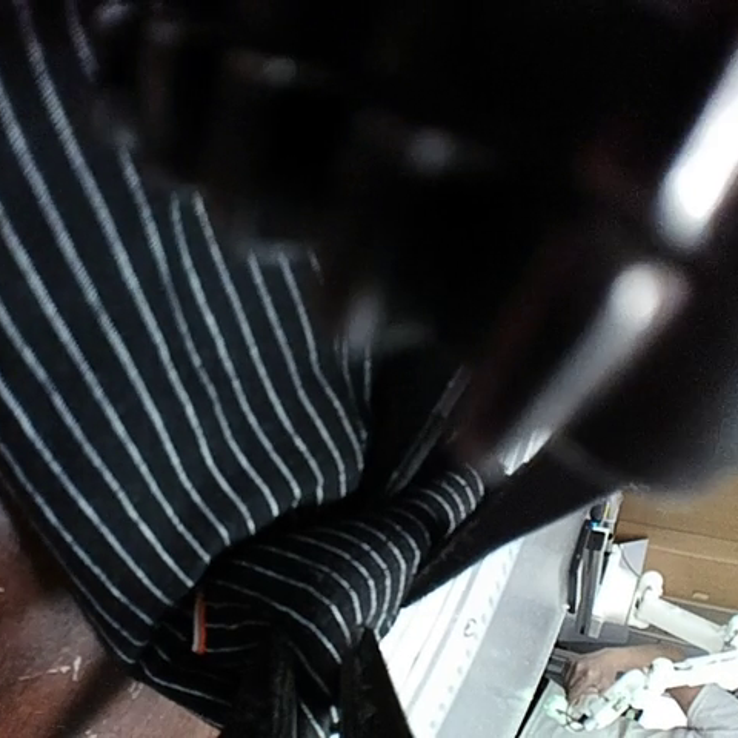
What up/down adjustment of the end effector, in its own frame, centers it on the striped fabric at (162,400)? Report lengths in inches. No need to be exact. Answer in JSON. Use signs: + is down.
Answer: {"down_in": -2}
Left of the end effector or right of it, where's the striped fabric? Answer in JSON.
Answer: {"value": "left"}
